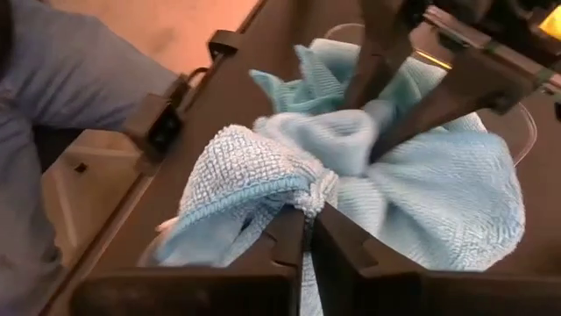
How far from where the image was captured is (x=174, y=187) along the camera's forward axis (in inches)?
11.06

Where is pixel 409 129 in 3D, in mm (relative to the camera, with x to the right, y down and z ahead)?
(68, -16, 152)

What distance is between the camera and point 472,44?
0.138 meters

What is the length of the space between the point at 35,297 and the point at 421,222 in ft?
2.382

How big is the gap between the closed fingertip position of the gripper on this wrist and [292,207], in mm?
17

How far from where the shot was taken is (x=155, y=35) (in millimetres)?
1436

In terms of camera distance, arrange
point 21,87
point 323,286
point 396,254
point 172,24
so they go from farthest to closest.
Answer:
point 172,24
point 21,87
point 323,286
point 396,254

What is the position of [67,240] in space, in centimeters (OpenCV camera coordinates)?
(-72.6, 26.9, 95.4)

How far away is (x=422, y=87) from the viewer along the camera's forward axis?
0.165 m

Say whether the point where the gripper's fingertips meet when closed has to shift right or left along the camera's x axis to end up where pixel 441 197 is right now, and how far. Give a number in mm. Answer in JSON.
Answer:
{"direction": "right", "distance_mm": 71}

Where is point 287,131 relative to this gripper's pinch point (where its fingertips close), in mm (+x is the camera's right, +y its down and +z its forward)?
(-8, -34, 42)

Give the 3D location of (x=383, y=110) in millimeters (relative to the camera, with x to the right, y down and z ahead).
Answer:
(57, -28, 162)

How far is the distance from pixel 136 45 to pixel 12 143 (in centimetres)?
101.6

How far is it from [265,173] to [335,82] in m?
0.100

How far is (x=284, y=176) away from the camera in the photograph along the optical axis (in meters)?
0.099

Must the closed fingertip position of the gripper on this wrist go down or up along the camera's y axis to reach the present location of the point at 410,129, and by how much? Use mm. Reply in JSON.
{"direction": "up", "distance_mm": 35}

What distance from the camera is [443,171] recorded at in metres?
0.146

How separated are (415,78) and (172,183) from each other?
231 mm

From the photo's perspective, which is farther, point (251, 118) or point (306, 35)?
point (306, 35)

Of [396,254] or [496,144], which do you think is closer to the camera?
[396,254]

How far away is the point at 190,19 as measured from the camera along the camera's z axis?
1494mm

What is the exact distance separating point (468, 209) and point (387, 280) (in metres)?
0.122

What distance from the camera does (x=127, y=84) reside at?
63.3 cm

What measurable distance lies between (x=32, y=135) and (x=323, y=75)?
2.419 ft

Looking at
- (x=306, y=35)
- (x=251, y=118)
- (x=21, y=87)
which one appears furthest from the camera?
(x=21, y=87)

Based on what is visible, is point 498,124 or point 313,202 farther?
point 498,124

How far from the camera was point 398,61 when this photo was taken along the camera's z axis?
6.61 inches
